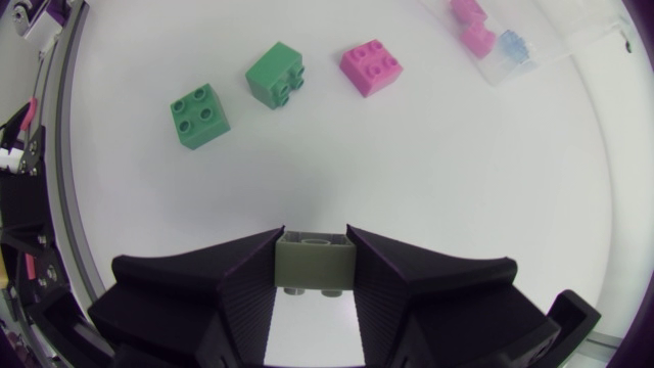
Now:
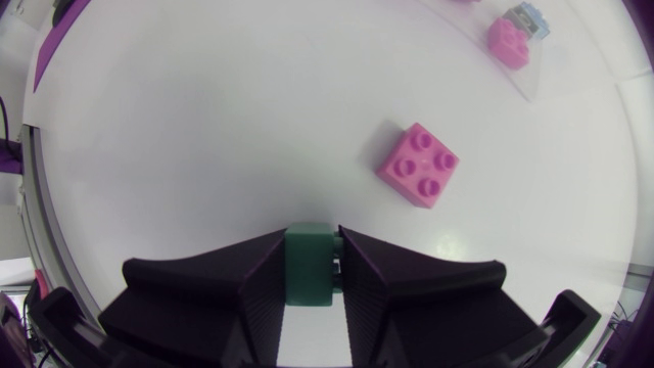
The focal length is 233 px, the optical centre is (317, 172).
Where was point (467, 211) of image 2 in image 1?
[409, 121]
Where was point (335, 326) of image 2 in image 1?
[268, 173]
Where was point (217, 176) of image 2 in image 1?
[233, 41]
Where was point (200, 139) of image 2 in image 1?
[232, 21]
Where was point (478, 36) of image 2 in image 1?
[455, 29]
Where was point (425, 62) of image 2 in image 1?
[401, 25]
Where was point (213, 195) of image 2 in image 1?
[224, 51]
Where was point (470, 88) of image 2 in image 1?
[433, 51]
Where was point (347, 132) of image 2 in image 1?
[330, 40]
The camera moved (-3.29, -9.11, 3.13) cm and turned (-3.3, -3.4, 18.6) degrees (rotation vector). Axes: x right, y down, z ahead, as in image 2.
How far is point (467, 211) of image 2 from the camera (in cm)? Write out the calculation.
Same point in image 1: (409, 121)
Lens distortion: too large to triangulate
Depth by eye: about 12.1 cm
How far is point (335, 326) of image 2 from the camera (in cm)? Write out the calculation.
Same point in image 1: (268, 173)
Lens distortion: too large to triangulate
Depth by eye: about 11.6 cm
